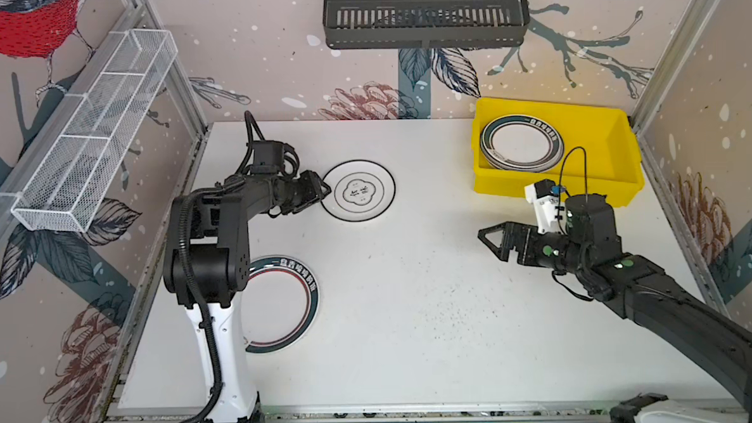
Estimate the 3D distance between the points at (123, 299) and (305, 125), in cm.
59.3
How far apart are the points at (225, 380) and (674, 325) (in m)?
0.571
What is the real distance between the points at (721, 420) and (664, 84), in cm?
85.8
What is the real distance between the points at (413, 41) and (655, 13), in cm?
57.8
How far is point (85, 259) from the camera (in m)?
0.845
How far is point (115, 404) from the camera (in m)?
0.816
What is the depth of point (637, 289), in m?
0.585
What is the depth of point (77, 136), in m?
0.770
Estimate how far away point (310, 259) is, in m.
1.001
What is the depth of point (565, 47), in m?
1.134
